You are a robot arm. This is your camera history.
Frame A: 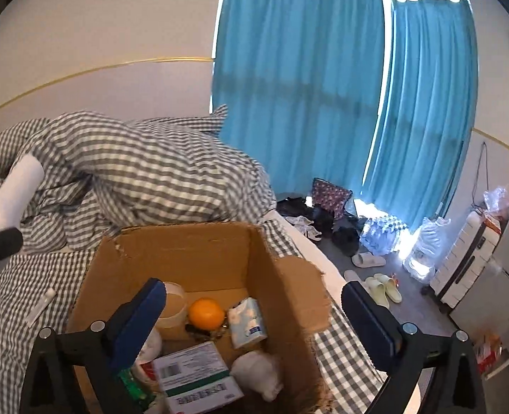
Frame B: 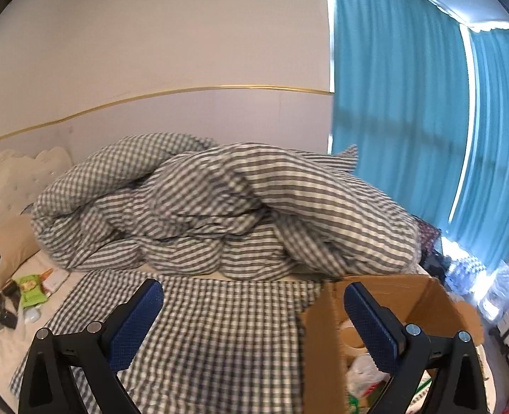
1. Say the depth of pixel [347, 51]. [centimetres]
Roughly 108.7 cm
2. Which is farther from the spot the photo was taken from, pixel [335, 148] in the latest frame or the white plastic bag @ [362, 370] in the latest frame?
Pixel [335, 148] in the latest frame
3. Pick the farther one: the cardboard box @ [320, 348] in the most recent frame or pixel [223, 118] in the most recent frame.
Pixel [223, 118] in the most recent frame
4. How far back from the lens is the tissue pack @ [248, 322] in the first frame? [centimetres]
Roughly 29.0 cm
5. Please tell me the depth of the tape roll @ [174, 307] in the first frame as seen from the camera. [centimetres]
Roughly 34.0 cm
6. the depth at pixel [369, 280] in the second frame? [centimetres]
Roughly 35.0 cm
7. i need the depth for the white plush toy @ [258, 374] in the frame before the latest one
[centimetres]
Roughly 21.2 cm
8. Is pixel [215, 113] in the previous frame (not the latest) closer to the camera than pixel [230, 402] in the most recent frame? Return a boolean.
False
